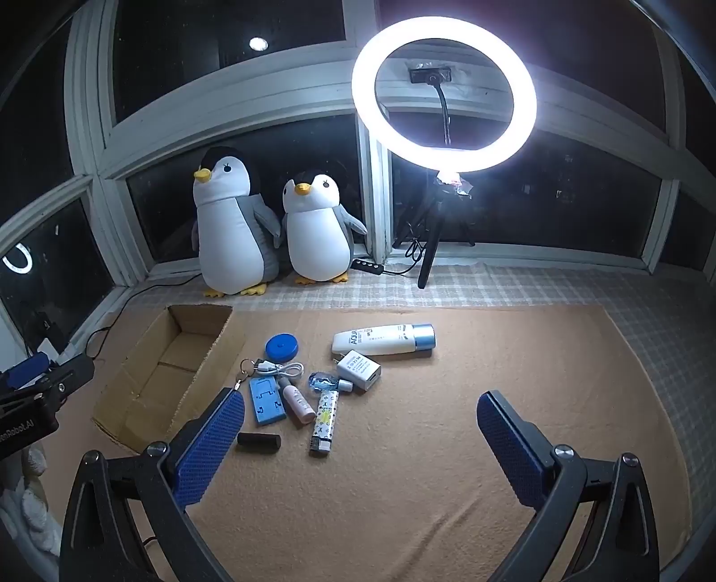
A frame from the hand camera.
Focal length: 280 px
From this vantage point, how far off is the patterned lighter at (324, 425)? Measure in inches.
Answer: 12 in
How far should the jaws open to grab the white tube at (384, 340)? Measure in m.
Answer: 0.04 m
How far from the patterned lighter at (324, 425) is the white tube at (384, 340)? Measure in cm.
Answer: 14 cm
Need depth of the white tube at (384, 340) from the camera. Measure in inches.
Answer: 15 in
